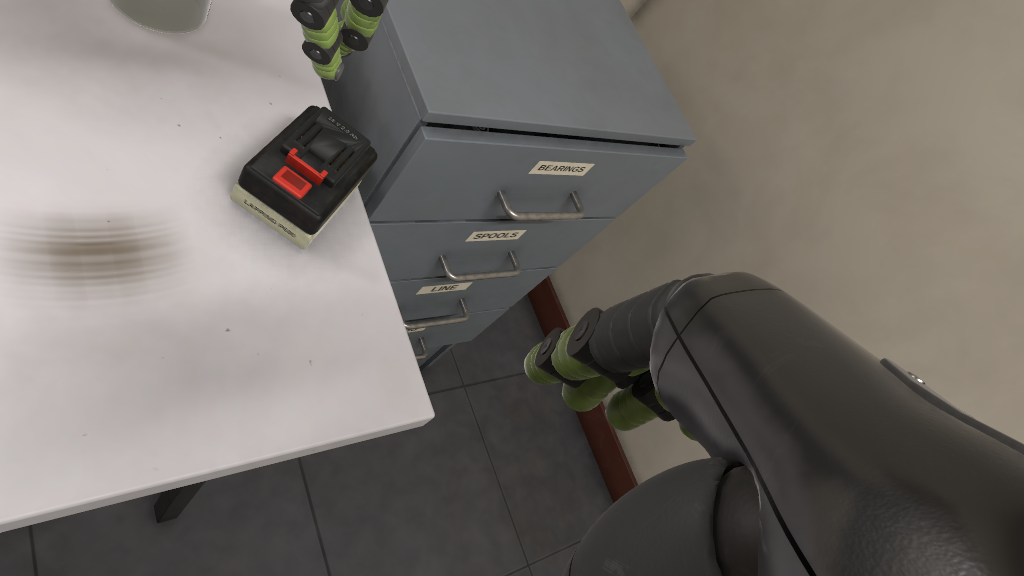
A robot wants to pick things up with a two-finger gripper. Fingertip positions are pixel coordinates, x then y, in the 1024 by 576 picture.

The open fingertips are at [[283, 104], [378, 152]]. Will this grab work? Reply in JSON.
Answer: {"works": false, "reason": "slips"}

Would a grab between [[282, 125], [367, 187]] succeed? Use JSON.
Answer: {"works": true}

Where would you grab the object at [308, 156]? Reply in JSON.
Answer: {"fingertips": [[262, 139], [354, 206]]}

